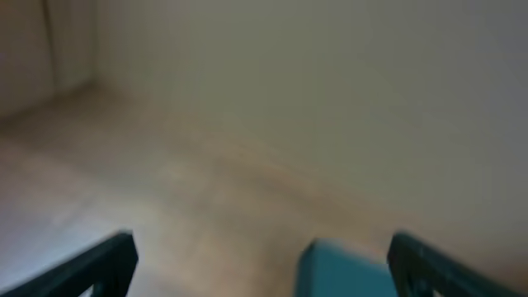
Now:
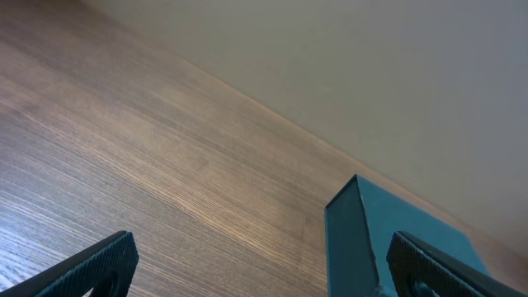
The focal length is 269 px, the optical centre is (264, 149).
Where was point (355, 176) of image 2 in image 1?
[315, 241]
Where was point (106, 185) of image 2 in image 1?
hidden
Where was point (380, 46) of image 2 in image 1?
[349, 108]
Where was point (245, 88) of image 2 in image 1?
[238, 142]
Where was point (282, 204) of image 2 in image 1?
[260, 264]
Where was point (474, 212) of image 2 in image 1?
[456, 239]
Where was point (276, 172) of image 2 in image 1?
[259, 232]
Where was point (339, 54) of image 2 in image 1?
[314, 115]
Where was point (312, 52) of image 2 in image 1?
[290, 114]
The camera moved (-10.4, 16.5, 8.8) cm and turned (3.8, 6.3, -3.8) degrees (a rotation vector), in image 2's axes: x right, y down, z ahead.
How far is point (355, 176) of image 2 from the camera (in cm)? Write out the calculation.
Same point in image 1: (315, 241)
Lens distortion: small
With the camera's turn undone = (315, 241) rotated by (-3.8, -6.3, 3.8) degrees = (279, 262)
Shift in y = 262 - 176 = 86 px
Pixels from centre = 262 - 149 = 113 px
Depth = (focal length × move down - pixels from centre × move ahead) / shift = (269 × 16.5 - 113 × 8.8) / 86 = (4438.5 - 994.4) / 86 = 3444.1 / 86 = 40.0 cm
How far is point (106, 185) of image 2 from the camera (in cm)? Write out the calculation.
Same point in image 1: hidden, so can't triangulate
Estimated depth ≈ 27.9 cm
